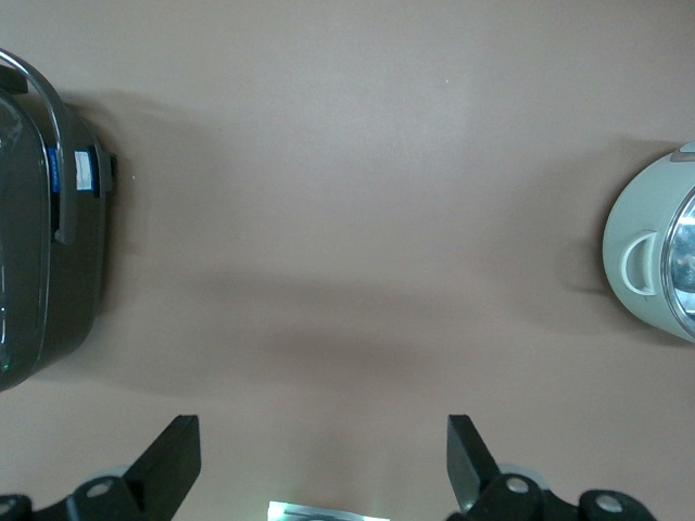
Moving the lid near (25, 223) which way, left or right, would make it less off-centre in the picture?
=> Right.
If the photo were flipped horizontally, which side would the grey side handle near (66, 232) be on, left or right?
=> Right.
